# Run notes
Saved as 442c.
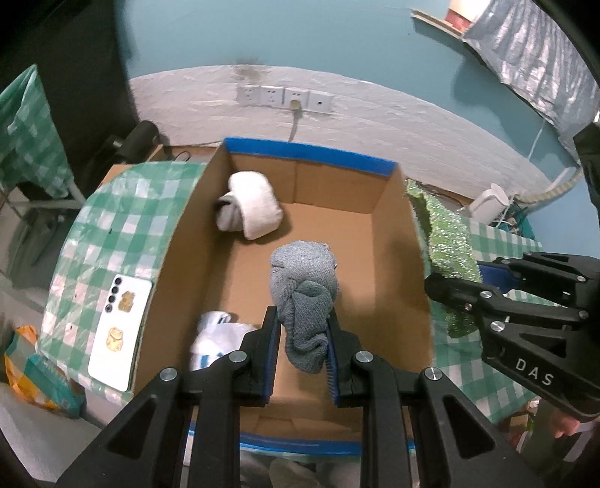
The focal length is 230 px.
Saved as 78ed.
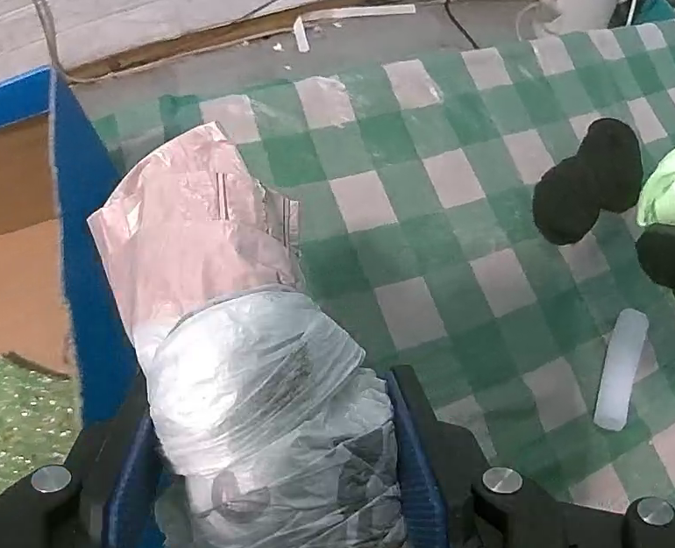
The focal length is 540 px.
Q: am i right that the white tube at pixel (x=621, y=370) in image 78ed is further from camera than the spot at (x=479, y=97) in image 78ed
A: No.
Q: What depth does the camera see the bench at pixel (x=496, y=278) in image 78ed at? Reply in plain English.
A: The depth is 11.7 inches.
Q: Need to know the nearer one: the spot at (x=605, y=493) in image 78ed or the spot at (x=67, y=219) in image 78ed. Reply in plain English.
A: The spot at (x=67, y=219) in image 78ed is closer.
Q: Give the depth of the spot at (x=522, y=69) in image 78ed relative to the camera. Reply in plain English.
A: Roughly 13.6 inches from the viewpoint.
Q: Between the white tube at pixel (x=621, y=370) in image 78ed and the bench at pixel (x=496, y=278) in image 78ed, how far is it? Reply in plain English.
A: They're about 3.6 inches apart.
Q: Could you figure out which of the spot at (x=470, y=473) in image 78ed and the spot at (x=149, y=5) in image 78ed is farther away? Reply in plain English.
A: The more distant is the spot at (x=149, y=5) in image 78ed.
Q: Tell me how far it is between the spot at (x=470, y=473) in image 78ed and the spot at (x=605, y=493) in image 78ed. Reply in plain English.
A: It comes to 8.6 inches.
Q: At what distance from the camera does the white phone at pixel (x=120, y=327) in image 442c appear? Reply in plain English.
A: It's about 9.0 inches away.
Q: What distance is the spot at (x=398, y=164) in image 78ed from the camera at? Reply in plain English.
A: 12.5 inches, roughly.
